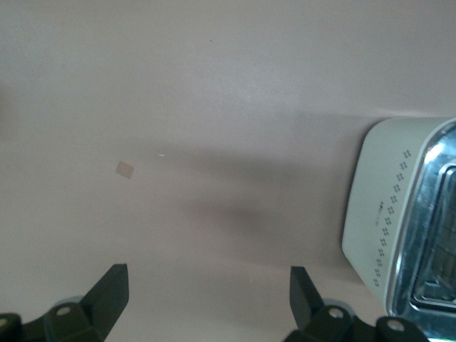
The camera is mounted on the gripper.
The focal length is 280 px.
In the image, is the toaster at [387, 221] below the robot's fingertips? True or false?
False.
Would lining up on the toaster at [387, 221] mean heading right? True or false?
True.
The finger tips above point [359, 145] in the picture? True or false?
False.
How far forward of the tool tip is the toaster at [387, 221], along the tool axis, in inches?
6.0 in.
